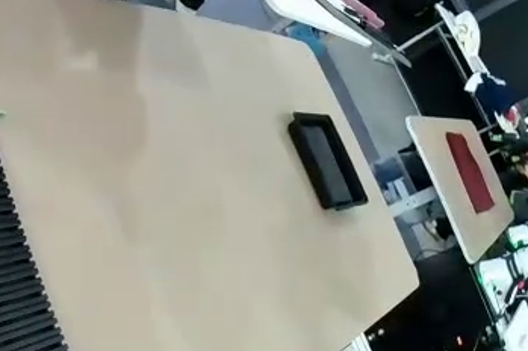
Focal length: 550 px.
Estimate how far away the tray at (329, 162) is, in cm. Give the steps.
Physical span ≈ 18.5 cm
Opposite edges: (304, 114), (347, 208)
Span in pixels = √((347 − 304)² + (208 − 114)²) = 103 px
Distance from the camera = focal length × physical span ÷ span in pixels = 550 × 18.5 ÷ 103 = 98.8 cm
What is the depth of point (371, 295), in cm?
95.1
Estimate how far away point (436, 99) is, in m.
4.68
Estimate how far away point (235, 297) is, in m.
0.68
